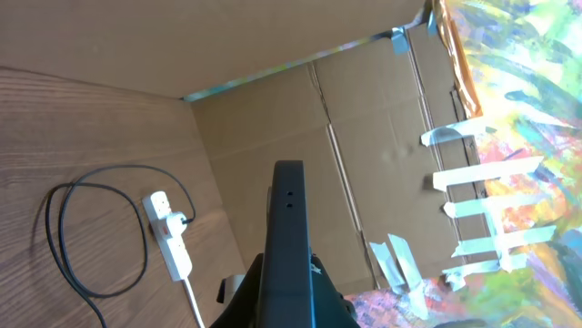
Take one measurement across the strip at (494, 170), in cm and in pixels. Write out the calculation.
Actual size: about 32.9 cm
Edges: (432, 183), (540, 161)
Size in the image = sqrt((540 - 432)^2 + (183 - 161)^2) = 110 px
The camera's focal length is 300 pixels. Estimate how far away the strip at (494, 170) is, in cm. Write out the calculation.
Depth = focal length * actual size / size in the image = 300 * 32.9 / 110 = 89.7 cm
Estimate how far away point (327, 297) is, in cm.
6.6
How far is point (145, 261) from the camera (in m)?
0.606
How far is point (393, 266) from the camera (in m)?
1.002
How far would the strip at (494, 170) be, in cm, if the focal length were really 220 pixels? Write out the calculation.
Depth = focal length * actual size / size in the image = 220 * 32.9 / 110 = 65.8 cm
